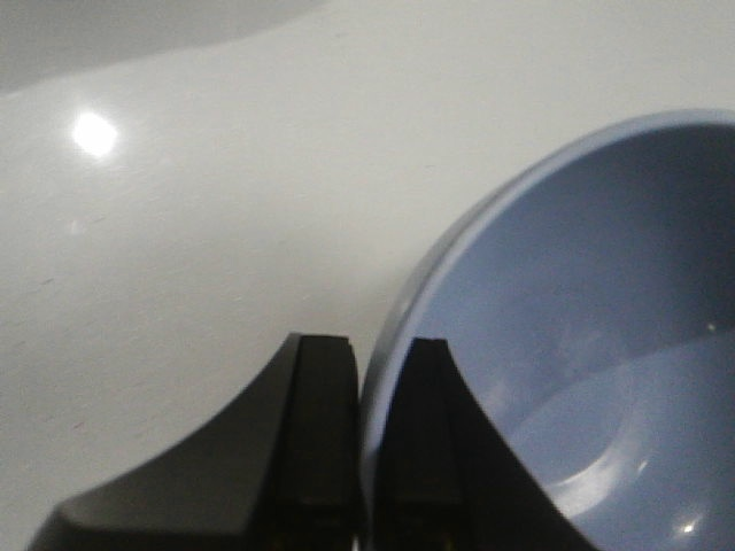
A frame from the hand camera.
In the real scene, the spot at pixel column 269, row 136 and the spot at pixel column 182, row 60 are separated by 7 centimeters, point to point.
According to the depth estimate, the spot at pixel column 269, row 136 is 32 centimeters from the camera.
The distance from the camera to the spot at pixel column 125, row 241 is 29 centimeters.
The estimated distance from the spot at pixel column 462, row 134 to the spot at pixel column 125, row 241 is 20 centimeters.
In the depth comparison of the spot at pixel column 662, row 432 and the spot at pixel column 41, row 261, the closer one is the spot at pixel column 662, row 432.
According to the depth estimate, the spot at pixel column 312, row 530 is 7 centimeters from the camera.
